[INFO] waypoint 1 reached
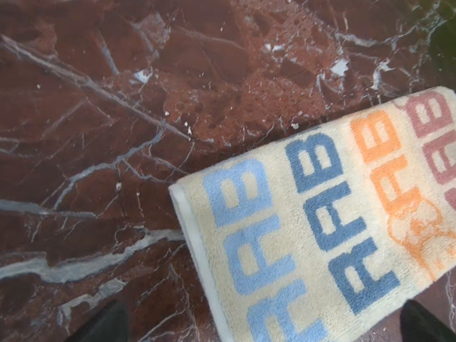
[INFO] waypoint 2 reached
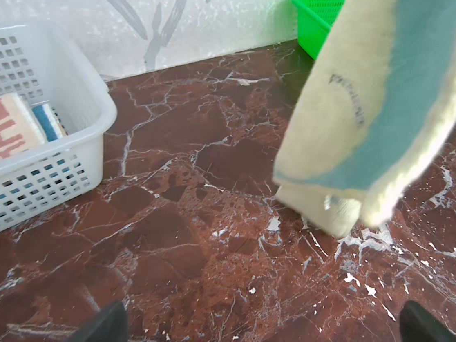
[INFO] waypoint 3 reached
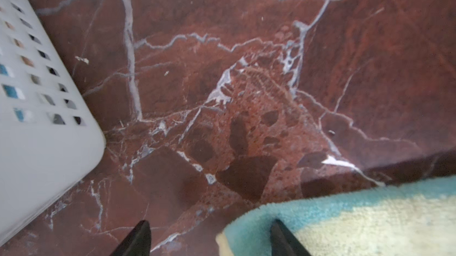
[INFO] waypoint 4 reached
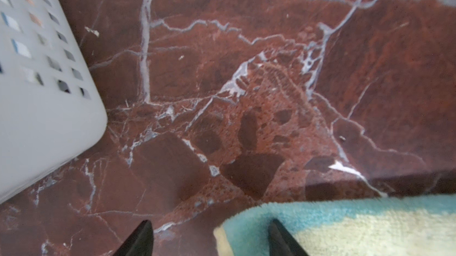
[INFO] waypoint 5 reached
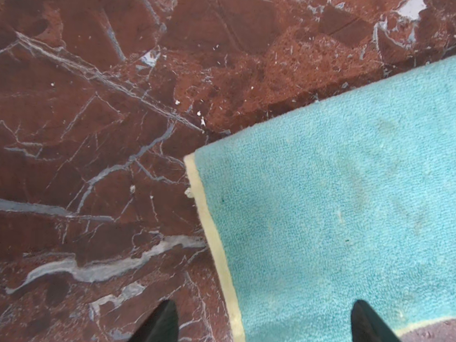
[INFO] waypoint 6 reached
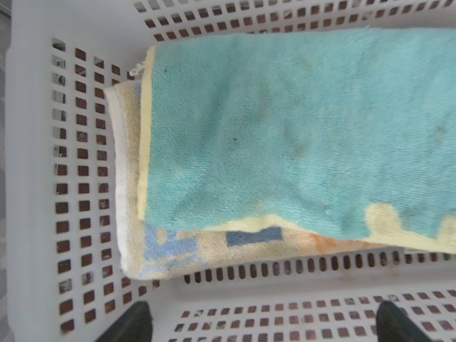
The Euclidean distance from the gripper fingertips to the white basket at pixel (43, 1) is 20 cm.
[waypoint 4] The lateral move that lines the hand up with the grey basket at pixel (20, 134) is 6 cm to the left.
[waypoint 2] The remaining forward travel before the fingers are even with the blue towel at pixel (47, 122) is 29 cm.
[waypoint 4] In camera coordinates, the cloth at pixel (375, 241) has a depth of 8 cm.
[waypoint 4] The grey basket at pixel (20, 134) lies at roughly 6 cm from the camera.
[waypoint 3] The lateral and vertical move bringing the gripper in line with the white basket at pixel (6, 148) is 7 cm to the left and 5 cm up.
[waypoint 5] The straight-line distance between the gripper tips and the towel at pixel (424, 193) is 11 cm.
